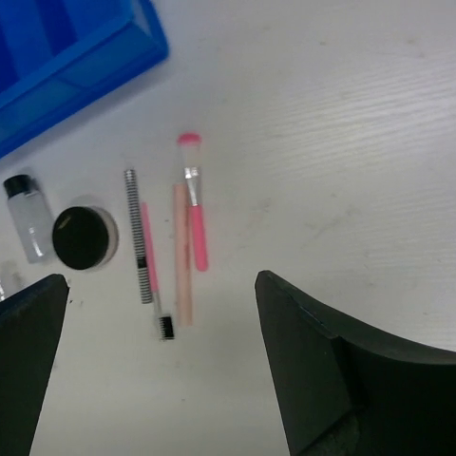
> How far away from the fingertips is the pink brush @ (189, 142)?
Around 21.3 centimeters
